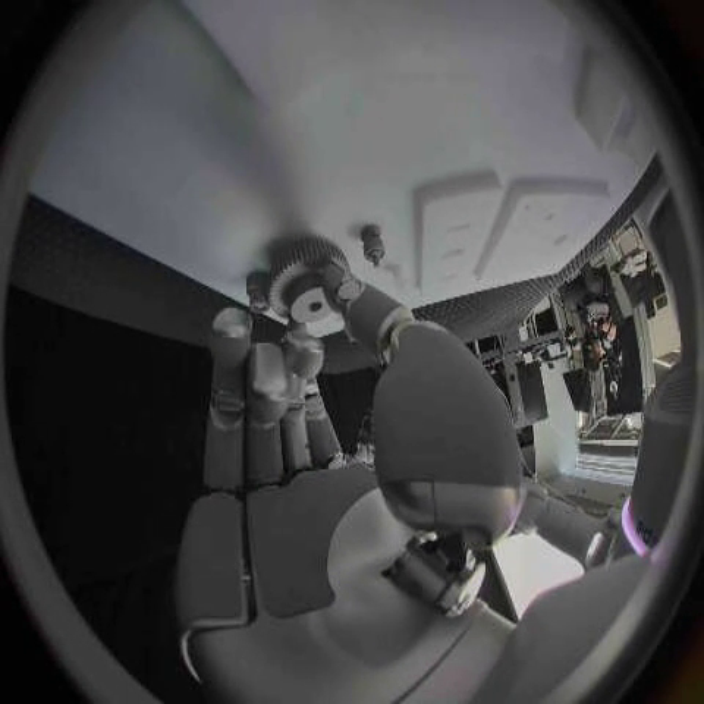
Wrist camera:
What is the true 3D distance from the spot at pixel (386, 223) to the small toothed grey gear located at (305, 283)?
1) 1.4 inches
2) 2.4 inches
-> 2
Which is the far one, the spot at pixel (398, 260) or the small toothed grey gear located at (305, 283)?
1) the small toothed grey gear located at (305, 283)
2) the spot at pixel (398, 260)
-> 2
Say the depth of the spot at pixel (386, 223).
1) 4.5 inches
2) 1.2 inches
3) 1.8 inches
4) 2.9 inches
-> 1
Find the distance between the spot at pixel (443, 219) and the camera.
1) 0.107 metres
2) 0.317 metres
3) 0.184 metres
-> 1
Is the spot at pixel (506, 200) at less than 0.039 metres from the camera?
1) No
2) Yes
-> 1
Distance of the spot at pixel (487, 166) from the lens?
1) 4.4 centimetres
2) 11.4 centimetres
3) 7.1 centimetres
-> 3
